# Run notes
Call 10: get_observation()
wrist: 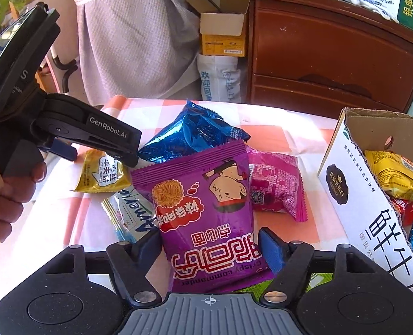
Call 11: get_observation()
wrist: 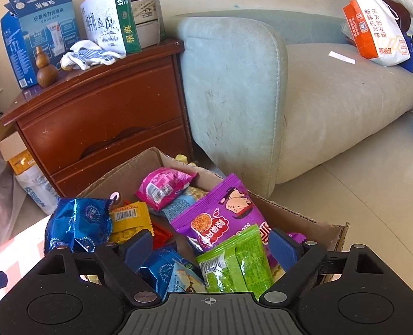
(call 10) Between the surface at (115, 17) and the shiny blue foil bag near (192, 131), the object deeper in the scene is the surface at (115, 17).
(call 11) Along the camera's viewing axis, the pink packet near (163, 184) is twenty-nine centimetres out.
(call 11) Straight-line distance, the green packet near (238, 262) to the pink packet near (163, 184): sixteen centimetres.
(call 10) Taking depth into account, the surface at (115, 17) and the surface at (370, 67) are sixty-four centimetres apart.
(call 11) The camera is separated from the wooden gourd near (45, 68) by thirty-eight centimetres.
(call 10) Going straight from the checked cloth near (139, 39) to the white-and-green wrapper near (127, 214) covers fifty-three centimetres.
